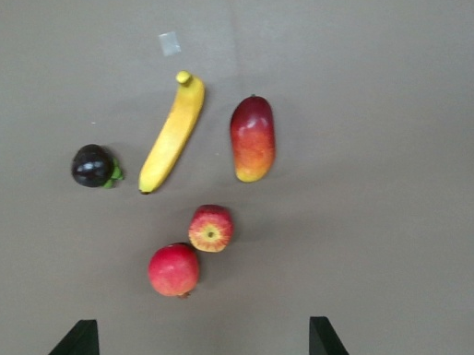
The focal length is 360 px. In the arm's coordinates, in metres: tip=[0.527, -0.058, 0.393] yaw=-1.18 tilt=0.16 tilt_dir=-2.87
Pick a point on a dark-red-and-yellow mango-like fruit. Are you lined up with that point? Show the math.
Dark-red-and-yellow mango-like fruit: at (251, 123)
Going straight down, the gripper lands at: (226, 168)
Gap right in the image ≈ 0.036 m
Gap up in the image ≈ 0.072 m
Image right, in the arm's axes = (cos(yaw), sin(yaw)) = (cos(-1.18), sin(-1.18)) = (0.381, -0.925)
Image up, in the arm's axes = (-sin(yaw), cos(yaw)) = (0.925, 0.381)
Move = gap right × image right + gap up × image up = 0.036 × (0.381, -0.925) + 0.072 × (0.925, 0.381) = (0.080, -0.006) m
Target = tip + move = (0.527, -0.058) + (0.080, -0.006) = (0.607, -0.064) m
Length of the move = √(0.080² + (-0.006)²) = 0.080 m
Lined up (within 0.02 m)? 0.080 ≥ 0.02, so no
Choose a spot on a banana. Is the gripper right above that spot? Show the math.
Banana: at (187, 103)
Going straight down, the gripper lands at: (226, 168)
Gap right in the image ≈ -0.051 m
Gap up in the image ≈ 0.100 m
Image right, in the arm's axes = (cos(yaw), sin(yaw)) = (cos(-1.18), sin(-1.18)) = (0.381, -0.925)
Image up, in the arm's axes = (-sin(yaw), cos(yaw)) = (0.925, 0.381)
Move = gap right × image right + gap up × image up = -0.051 × (0.381, -0.925) + 0.100 × (0.925, 0.381) = (0.073, 0.085) m
Target = tip + move = (0.527, -0.058) + (0.073, 0.085) = (0.600, 0.027) m
Length of the move = √(0.073² + 0.085²) = 0.112 m
Lined up (within 0.02 m)? 0.112 ≥ 0.02, so no
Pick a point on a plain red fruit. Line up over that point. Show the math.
Plain red fruit: at (173, 267)
Going straight down, the gripper lands at: (226, 168)
Gap right in the image ≈ -0.080 m
Gap up in the image ≈ -0.135 m
Image right, in the arm's axes = (cos(yaw), sin(yaw)) = (cos(-1.18), sin(-1.18)) = (0.381, -0.925)
Image up, in the arm's axes = (-sin(yaw), cos(yaw)) = (0.925, 0.381)
Move = gap right × image right + gap up × image up = -0.080 × (0.381, -0.925) + (-0.135) × (0.925, 0.381) = (-0.155, 0.023) m
Target = tip + move = (0.527, -0.058) + (-0.155, 0.023) = (0.372, -0.035) m
Length of the move = √((-0.155)² + 0.023²) = 0.157 m
Lined up before the move (within 0.02 m)? 0.157 ≥ 0.02, so no
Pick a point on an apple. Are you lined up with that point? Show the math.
Apple: at (212, 226)
Going straight down, the gripper lands at: (226, 168)
Gap right in the image ≈ -0.021 m
Gap up in the image ≈ -0.071 m
Image right, in the arm's axes = (cos(yaw), sin(yaw)) = (cos(-1.18), sin(-1.18)) = (0.381, -0.925)
Image up, in the arm's axes = (-sin(yaw), cos(yaw)) = (0.925, 0.381)
Move = gap right × image right + gap up × image up = -0.021 × (0.381, -0.925) + (-0.071) × (0.925, 0.381) = (-0.074, -0.008) m
Target = tip + move = (0.527, -0.058) + (-0.074, -0.008) = (0.453, -0.066) m
Length of the move = √((-0.074)² + (-0.008)²) = 0.074 m
Lined up (within 0.02 m)? 0.074 ≥ 0.02, so no
